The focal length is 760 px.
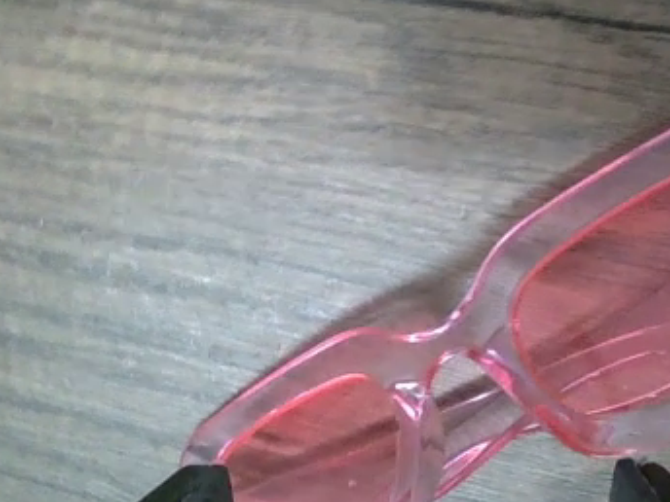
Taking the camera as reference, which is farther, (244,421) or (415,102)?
(244,421)

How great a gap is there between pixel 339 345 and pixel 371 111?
0.048 m

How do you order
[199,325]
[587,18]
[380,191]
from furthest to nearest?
[199,325], [380,191], [587,18]

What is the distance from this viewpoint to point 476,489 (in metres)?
0.157

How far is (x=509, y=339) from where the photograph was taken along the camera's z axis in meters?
0.140

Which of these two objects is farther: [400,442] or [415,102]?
[400,442]

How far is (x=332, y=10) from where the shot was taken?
0.129 meters

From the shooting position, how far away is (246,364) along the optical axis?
16.1 centimetres

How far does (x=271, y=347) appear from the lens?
0.158 m

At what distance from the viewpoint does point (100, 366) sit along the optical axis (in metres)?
0.172

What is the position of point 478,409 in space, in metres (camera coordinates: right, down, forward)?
(0.029, 0.031, 0.150)

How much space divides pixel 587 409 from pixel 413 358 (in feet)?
0.114

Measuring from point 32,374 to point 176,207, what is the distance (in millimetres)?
58

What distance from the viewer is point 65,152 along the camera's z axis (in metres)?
0.154

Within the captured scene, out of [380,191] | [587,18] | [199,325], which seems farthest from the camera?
[199,325]

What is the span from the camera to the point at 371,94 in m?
0.132

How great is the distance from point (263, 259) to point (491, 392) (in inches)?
2.03

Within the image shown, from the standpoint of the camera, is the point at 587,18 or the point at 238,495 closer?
the point at 587,18

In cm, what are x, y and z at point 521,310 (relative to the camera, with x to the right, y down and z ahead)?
(3.5, 1.1, 13.9)

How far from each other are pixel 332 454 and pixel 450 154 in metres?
0.071

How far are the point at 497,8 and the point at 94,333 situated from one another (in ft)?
0.353

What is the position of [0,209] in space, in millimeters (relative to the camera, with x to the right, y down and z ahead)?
(-68, -9, 163)

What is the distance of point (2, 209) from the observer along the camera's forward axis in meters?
0.163
